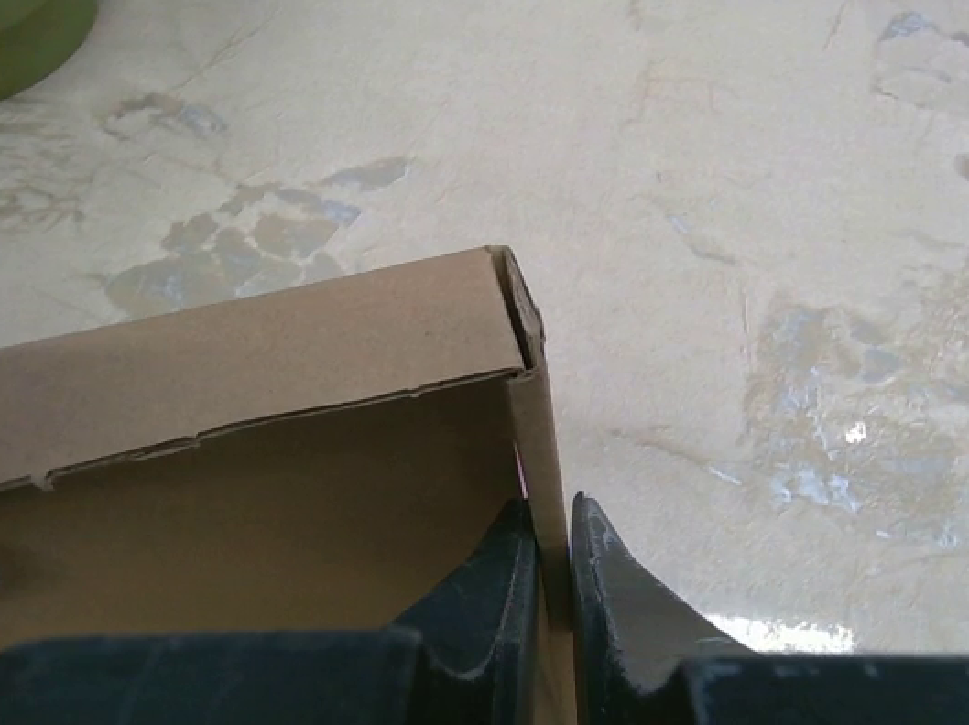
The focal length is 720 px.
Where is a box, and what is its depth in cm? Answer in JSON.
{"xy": [167, 436], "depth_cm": 9.1}
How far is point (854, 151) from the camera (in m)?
0.288
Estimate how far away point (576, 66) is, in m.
0.299
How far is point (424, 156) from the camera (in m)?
0.277
